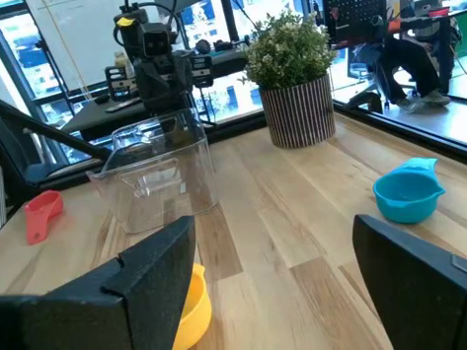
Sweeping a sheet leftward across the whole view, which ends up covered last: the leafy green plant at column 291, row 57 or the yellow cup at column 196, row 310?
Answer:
The yellow cup.
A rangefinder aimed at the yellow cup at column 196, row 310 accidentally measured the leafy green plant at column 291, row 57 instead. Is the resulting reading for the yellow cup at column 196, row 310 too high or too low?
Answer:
Too high.
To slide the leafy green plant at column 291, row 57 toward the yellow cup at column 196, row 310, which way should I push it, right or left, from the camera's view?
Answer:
Left.
